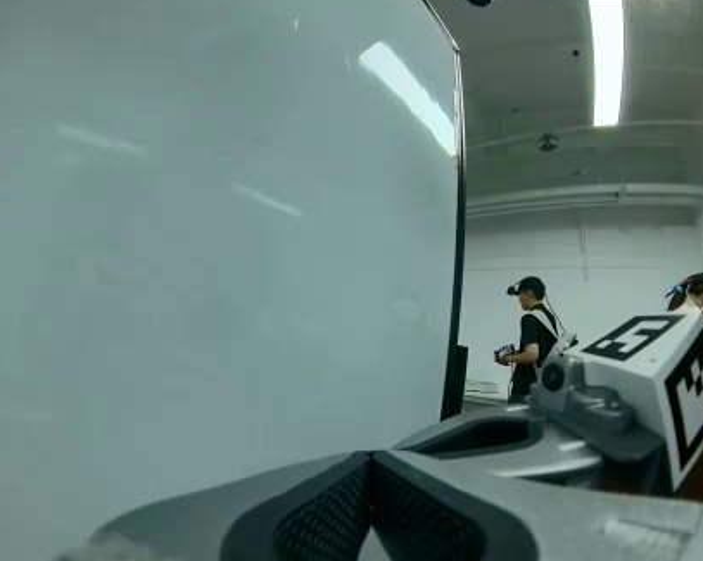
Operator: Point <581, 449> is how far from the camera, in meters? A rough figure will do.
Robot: around 0.08 meters
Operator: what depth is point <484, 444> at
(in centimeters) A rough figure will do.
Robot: around 12 centimeters
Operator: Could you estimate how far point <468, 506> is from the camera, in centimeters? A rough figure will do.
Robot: around 5 centimeters
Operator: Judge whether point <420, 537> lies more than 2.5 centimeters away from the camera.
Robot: yes
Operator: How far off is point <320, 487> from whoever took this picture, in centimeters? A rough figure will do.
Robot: around 7 centimeters
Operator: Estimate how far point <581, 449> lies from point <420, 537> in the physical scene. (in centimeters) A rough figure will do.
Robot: around 9 centimeters
